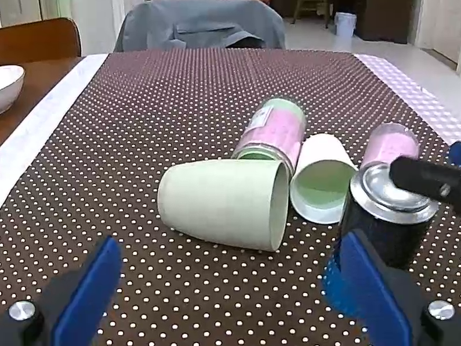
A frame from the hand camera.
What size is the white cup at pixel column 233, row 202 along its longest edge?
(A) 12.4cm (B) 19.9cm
A
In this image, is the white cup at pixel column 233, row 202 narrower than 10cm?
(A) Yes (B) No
A
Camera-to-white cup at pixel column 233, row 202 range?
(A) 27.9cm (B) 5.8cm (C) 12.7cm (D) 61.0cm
A
